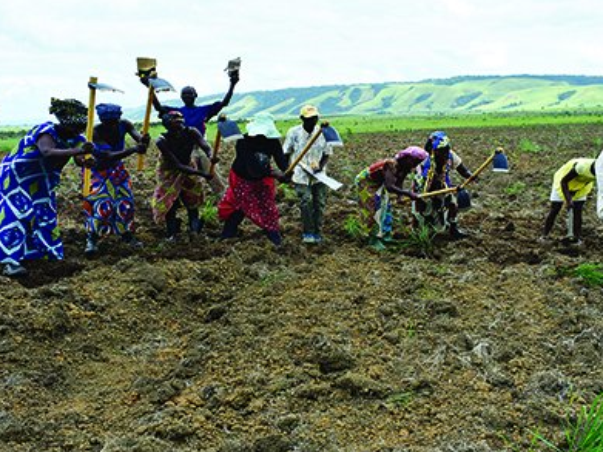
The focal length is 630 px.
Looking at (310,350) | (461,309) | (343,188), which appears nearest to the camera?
(310,350)

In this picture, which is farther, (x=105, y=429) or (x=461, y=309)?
(x=461, y=309)

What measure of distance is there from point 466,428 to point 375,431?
493mm

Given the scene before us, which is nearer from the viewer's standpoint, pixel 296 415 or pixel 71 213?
pixel 296 415

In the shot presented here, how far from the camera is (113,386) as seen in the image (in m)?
3.95

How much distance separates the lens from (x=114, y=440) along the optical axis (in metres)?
3.16

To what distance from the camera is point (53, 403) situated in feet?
12.3

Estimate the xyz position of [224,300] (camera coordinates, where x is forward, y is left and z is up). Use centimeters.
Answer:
(537, 66, -63)

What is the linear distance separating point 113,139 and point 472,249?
398cm

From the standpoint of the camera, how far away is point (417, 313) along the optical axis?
5027mm

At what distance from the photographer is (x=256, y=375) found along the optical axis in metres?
3.91

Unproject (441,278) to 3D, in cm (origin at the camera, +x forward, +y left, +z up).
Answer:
(592, -131, -49)

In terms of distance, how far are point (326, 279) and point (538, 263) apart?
2.32 metres

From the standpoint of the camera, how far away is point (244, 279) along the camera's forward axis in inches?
228

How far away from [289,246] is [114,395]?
3278 millimetres

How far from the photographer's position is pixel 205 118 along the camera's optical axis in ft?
23.0

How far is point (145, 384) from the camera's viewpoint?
3879 mm

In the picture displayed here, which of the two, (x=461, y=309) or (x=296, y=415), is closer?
(x=296, y=415)

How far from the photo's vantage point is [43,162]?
556 centimetres

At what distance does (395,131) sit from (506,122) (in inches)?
523

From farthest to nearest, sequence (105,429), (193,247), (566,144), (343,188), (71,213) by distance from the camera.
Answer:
(566,144)
(343,188)
(71,213)
(193,247)
(105,429)

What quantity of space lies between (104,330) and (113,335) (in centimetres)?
9

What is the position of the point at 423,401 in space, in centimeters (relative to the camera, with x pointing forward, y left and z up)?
(369, -71, -103)
